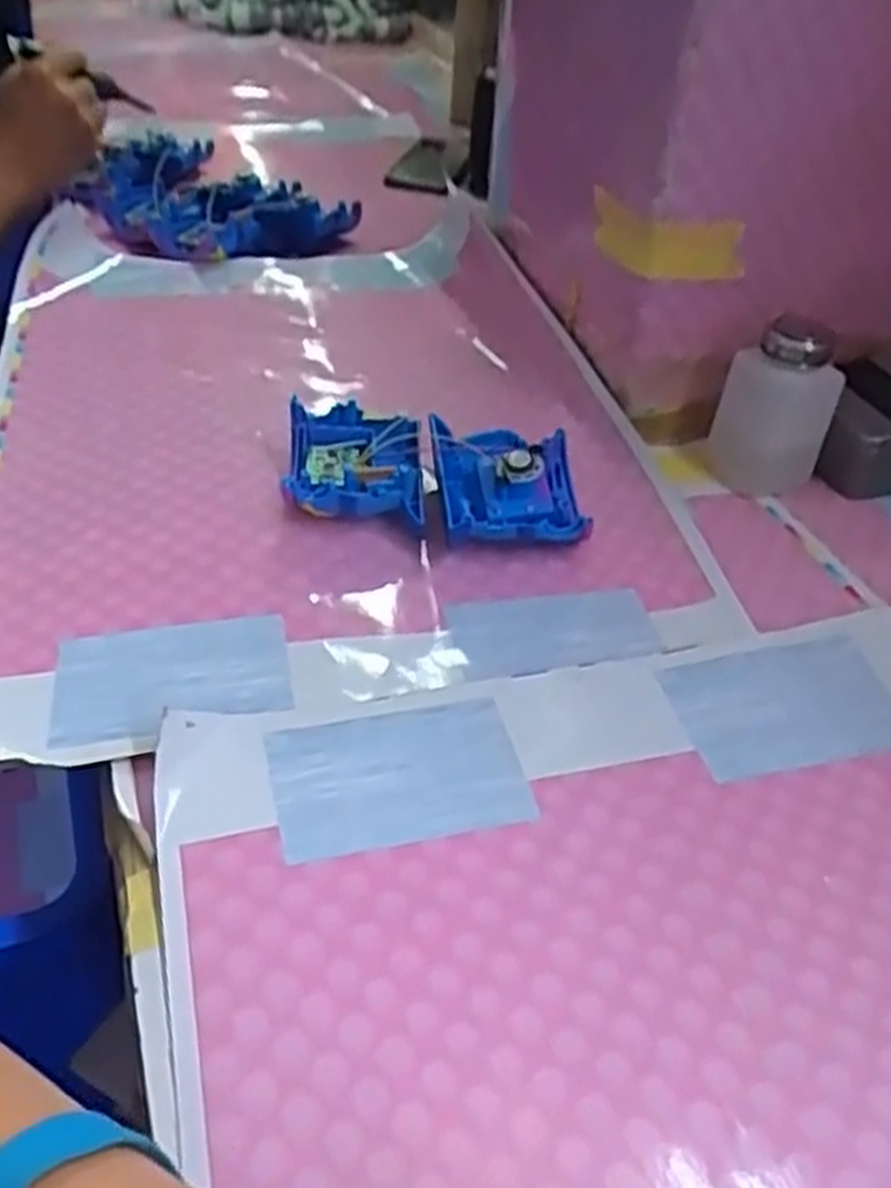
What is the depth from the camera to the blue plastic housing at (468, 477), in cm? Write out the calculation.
Edges: (285, 477), (591, 520)
Physical size across the view ≈ 18.0 cm
Apparent size = √((591 - 285)² + (520 - 477)²) = 309 px
Focal length ≈ 970 px
Distance = focal length × physical size / apparent size = 970 × 18.0 / 309 = 56.5 cm
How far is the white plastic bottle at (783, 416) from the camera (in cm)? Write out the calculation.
Edges: (806, 318), (743, 495)
Physical size across the view ≈ 11.4 cm
Apparent size = √((806 - 743)² + (495 - 318)²) = 188 px
Distance = focal length × physical size / apparent size = 970 × 11.4 / 188 = 58.8 cm
